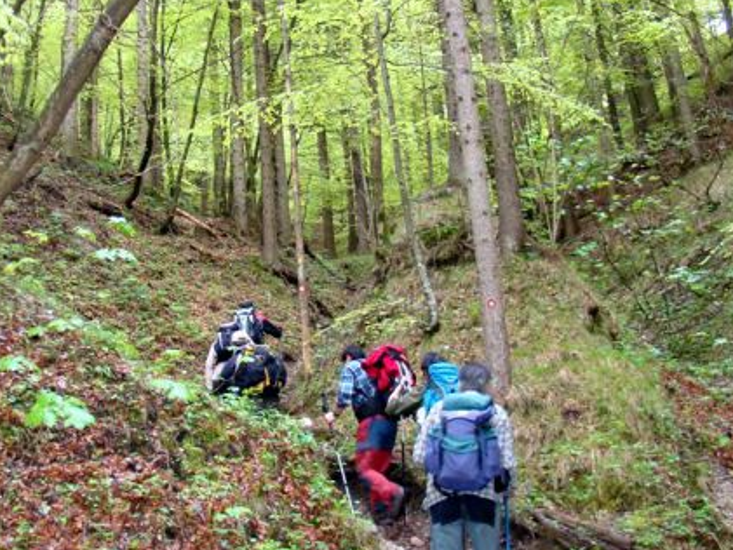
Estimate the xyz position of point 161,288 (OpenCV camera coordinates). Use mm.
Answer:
(-4201, 266, 14616)

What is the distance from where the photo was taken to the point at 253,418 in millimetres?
8324

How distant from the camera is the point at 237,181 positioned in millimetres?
20364

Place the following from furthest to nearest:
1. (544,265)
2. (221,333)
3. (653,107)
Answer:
(653,107) → (544,265) → (221,333)

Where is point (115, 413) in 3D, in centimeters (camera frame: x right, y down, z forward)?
(-251, 138, 708)

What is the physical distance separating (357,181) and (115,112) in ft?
37.4

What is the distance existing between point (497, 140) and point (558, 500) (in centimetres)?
651

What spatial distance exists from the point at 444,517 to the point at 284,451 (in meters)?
2.41

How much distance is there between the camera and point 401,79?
65.9 ft

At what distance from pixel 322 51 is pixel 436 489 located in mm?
12969

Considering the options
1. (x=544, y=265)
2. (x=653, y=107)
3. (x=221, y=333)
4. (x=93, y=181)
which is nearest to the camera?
(x=221, y=333)

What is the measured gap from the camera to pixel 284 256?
20.2 m

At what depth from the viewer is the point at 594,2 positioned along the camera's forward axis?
1943 cm

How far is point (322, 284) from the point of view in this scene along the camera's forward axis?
20.7 meters

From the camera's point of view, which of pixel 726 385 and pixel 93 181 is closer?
pixel 726 385

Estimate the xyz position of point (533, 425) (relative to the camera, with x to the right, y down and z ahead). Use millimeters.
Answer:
(1889, 1723, 8572)

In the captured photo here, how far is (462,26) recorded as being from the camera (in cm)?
834

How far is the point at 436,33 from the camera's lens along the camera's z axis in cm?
1489

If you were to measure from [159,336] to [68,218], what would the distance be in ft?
13.8

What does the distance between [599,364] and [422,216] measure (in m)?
5.66

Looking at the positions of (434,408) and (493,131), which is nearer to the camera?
(434,408)

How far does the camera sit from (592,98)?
20.1m

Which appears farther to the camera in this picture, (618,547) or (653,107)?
(653,107)
